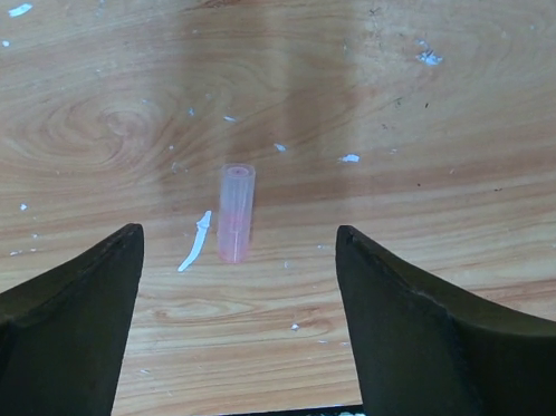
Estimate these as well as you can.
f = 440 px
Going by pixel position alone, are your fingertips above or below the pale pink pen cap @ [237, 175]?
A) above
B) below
B) below
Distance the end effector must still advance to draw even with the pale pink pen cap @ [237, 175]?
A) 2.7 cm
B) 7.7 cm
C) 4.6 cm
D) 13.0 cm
A) 2.7 cm
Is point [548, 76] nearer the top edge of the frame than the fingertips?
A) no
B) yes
B) yes
